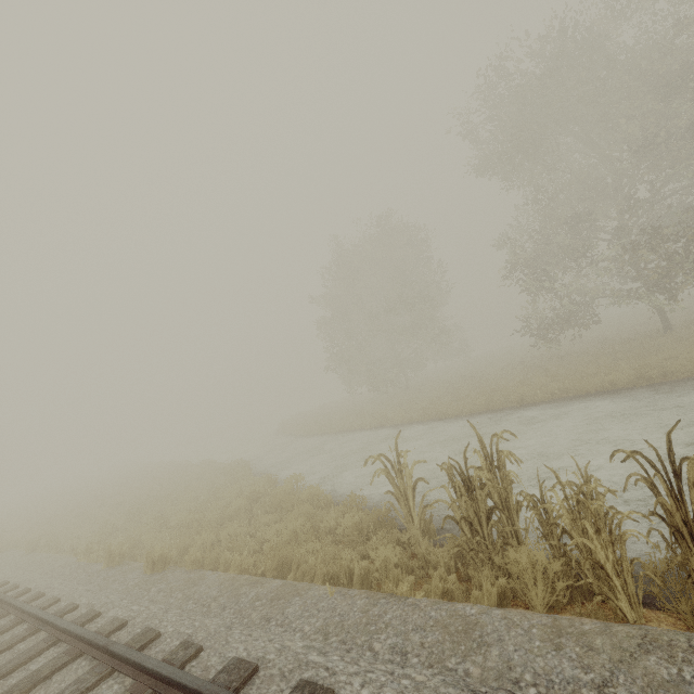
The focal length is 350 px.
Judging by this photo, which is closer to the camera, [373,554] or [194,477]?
[373,554]

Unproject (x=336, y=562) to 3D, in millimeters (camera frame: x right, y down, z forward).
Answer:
(-164, 3421, 5516)

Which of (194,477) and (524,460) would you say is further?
(194,477)

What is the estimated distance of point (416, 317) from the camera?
2812 centimetres

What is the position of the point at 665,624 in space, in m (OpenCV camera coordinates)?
(3.02, 2.63, 3.29)

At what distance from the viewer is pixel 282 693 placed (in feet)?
10.1

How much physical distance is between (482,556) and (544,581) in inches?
31.5

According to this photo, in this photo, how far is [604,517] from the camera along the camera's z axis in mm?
4250

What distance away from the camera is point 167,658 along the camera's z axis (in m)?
3.94

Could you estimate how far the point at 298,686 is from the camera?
3.02m

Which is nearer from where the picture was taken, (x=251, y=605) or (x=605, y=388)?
(x=251, y=605)

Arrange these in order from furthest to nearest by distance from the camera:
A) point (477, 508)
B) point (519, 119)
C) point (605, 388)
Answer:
point (519, 119)
point (605, 388)
point (477, 508)

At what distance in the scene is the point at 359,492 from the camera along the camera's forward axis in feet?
32.9

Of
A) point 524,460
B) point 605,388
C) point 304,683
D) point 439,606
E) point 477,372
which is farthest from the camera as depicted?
point 477,372

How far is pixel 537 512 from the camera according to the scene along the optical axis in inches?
165

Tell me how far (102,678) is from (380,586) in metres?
3.56

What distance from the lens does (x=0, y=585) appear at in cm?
879

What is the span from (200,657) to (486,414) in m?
13.2

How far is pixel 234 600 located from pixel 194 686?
6.92ft

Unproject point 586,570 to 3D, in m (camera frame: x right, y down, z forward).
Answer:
(2.66, 2.49, 3.86)

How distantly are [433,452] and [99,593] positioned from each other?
9472 millimetres
